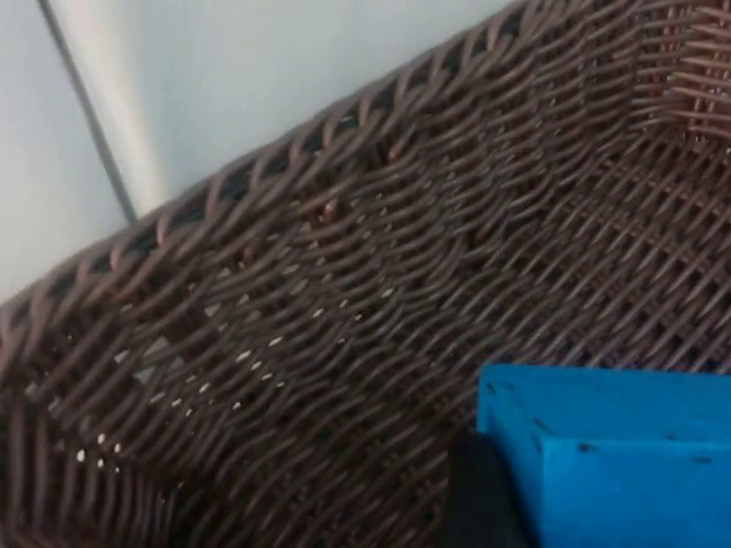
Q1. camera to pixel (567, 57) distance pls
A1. 211mm.

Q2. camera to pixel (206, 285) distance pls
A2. 162mm.

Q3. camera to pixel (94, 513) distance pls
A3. 147mm.

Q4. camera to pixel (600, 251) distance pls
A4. 225mm.

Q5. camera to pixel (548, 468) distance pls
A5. 88mm.

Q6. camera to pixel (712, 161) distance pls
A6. 243mm.

